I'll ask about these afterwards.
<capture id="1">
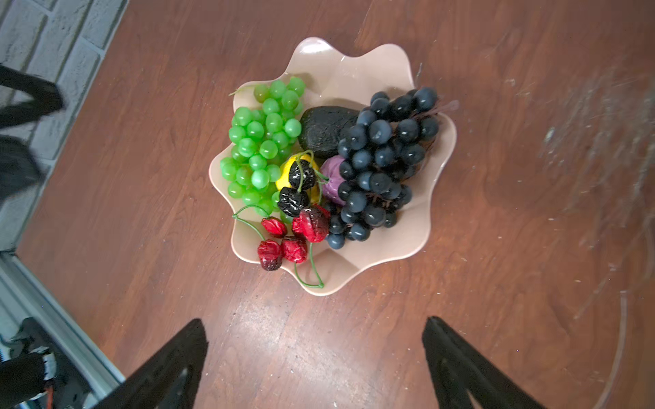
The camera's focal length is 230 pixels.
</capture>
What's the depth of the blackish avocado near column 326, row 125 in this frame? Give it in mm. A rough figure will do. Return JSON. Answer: {"value_mm": 245}
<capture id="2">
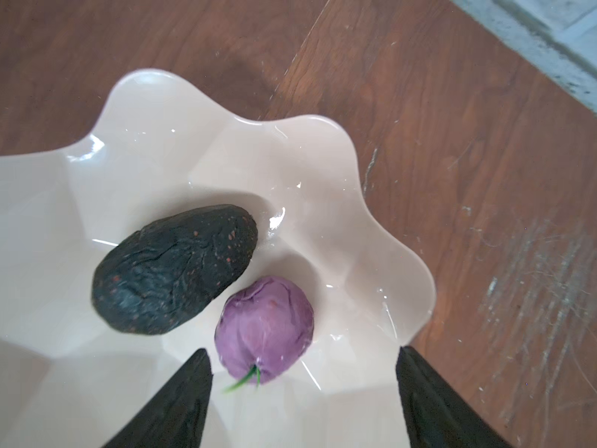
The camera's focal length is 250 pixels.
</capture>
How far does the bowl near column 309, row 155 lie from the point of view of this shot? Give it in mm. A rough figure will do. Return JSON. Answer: {"value_mm": 148}
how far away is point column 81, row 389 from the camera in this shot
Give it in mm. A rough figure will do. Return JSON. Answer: {"value_mm": 155}
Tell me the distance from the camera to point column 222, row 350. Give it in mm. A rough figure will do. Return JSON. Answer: {"value_mm": 137}
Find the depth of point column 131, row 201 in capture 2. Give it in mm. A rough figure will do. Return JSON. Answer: {"value_mm": 160}
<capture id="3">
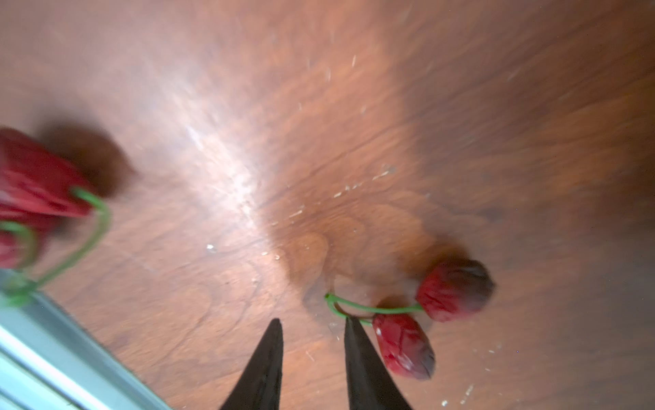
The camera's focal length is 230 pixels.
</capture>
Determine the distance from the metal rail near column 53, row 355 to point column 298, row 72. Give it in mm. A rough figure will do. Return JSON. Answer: {"value_mm": 202}
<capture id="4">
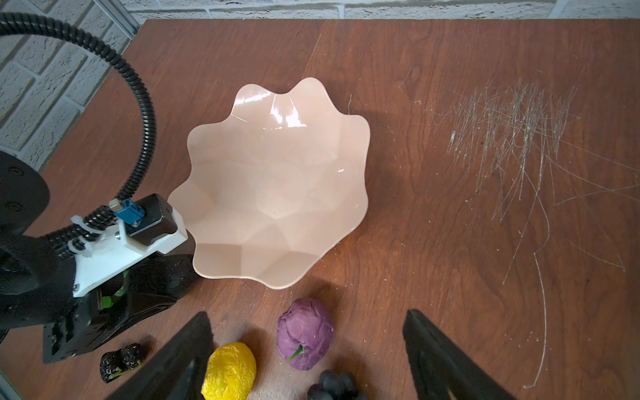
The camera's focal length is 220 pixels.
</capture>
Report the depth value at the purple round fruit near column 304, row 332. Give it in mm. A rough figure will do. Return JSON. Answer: {"value_mm": 212}
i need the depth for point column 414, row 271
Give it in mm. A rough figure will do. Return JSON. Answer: {"value_mm": 252}
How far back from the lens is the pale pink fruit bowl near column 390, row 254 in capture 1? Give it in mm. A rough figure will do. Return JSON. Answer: {"value_mm": 210}
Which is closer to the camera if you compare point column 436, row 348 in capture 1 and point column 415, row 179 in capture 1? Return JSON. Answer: {"value": "point column 436, row 348 in capture 1"}
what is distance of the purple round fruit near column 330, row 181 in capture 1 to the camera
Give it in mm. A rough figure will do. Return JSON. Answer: {"value_mm": 235}
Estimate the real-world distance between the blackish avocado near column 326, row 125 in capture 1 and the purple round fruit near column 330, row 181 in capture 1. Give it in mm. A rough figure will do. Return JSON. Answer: {"value_mm": 57}
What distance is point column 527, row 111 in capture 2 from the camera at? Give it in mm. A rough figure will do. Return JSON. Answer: {"value_mm": 236}
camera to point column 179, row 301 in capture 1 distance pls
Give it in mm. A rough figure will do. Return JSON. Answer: {"value_mm": 340}
